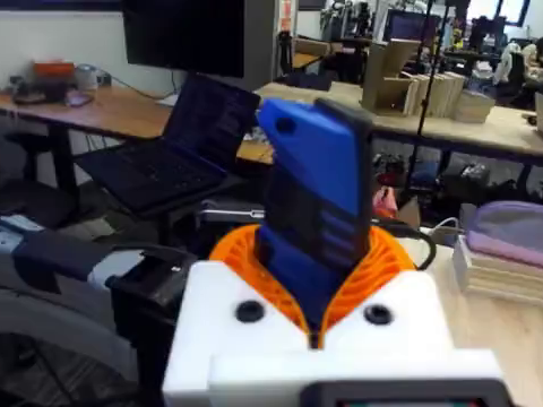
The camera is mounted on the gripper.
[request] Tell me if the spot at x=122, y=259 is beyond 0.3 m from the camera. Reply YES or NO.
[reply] YES
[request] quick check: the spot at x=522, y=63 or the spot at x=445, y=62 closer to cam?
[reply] The spot at x=445, y=62
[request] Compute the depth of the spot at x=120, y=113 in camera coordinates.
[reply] Roughly 1.59 m
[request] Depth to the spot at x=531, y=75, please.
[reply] Roughly 4.63 m
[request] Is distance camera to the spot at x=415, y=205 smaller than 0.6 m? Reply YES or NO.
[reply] NO
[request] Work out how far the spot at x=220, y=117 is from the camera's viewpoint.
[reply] Roughly 0.97 m
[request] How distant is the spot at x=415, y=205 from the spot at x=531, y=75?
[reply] Roughly 4.65 m
